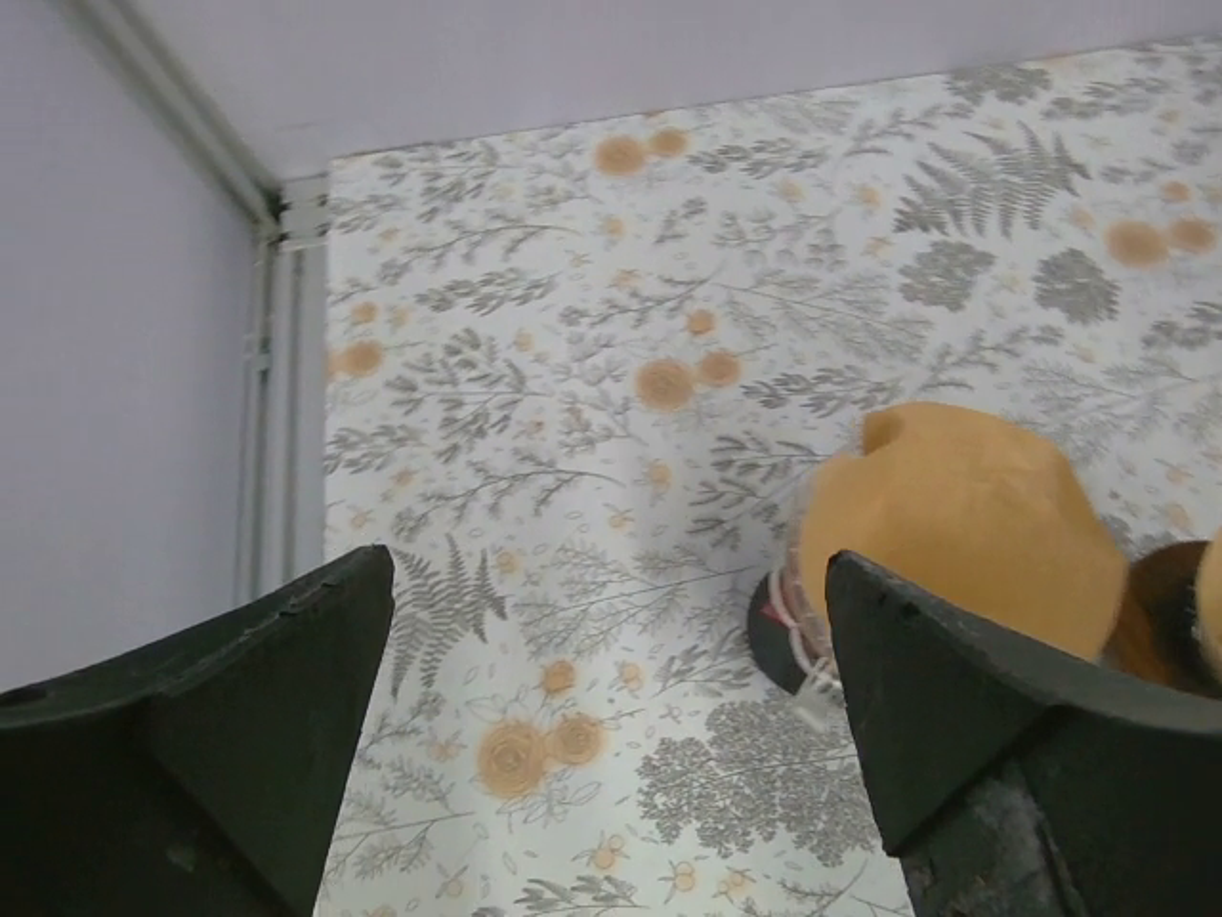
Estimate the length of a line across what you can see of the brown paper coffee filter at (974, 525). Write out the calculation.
Actual span ≈ 10.0 cm
Edges: (811, 501), (1115, 547)
Span in the image = √((1115 − 811)² + (547 − 501)²) = 307 px
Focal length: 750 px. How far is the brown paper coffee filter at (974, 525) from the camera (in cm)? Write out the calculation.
Distance from the camera = focal length × actual span ÷ span in the image = 750 × 10.0 ÷ 307 = 24.4 cm
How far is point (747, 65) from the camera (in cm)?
57.4
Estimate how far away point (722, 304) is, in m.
0.54
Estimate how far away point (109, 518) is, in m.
0.42
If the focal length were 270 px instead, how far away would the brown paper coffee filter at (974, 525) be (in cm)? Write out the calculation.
Distance from the camera = focal length × actual span ÷ span in the image = 270 × 10.0 ÷ 307 = 8.8 cm
